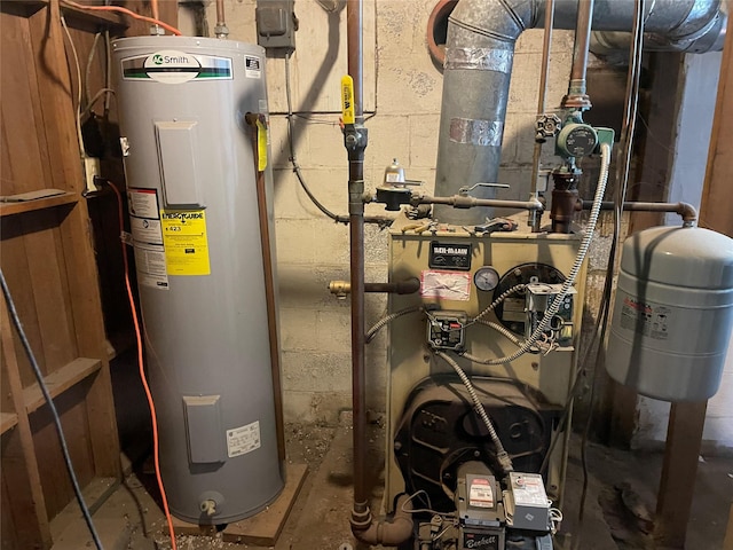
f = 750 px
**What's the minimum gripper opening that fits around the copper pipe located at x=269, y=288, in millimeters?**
23mm, roughly.

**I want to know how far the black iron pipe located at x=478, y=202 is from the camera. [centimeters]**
About 209.4cm from the camera.

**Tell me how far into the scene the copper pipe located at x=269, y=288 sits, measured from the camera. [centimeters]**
About 249.2cm from the camera.

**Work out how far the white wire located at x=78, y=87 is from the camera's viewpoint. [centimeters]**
About 258.0cm.

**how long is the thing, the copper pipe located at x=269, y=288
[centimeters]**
116.3cm, roughly.

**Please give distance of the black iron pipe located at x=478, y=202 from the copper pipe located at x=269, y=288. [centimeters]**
Roughly 78.5cm.

